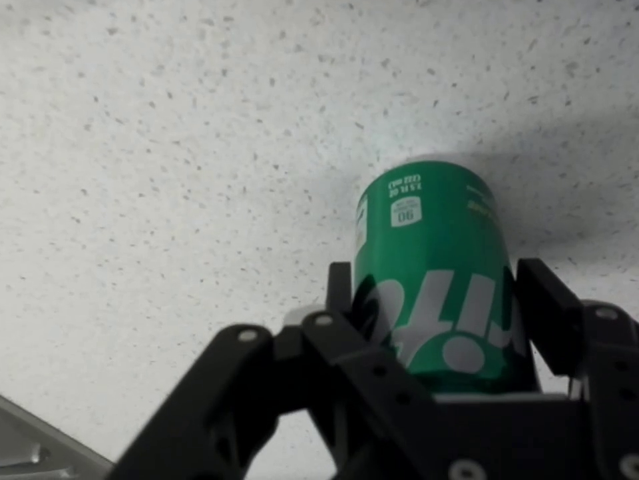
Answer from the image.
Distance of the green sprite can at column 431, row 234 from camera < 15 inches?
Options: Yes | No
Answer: Yes
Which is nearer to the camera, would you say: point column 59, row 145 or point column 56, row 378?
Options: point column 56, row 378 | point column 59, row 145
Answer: point column 59, row 145
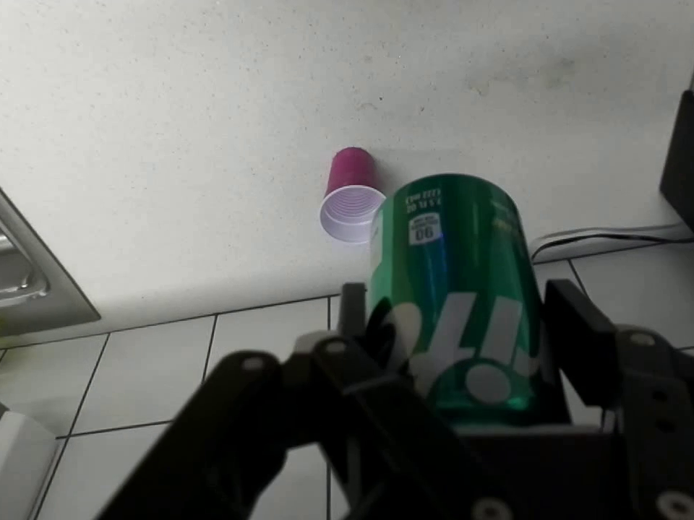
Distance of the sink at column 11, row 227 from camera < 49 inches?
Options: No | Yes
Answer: Yes
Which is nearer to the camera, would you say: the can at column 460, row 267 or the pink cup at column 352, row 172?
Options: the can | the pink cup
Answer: the can
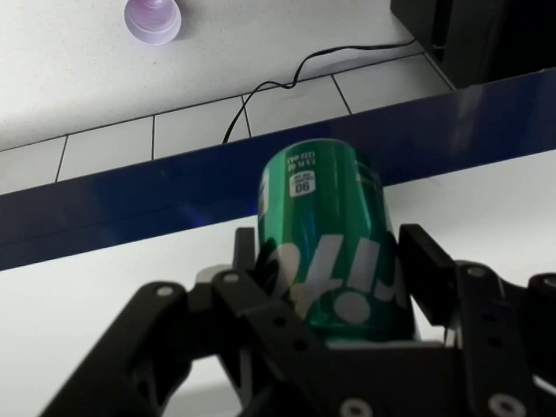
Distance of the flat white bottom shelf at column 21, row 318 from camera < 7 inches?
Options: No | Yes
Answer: No
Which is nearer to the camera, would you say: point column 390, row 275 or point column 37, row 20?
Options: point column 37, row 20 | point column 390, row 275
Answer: point column 390, row 275
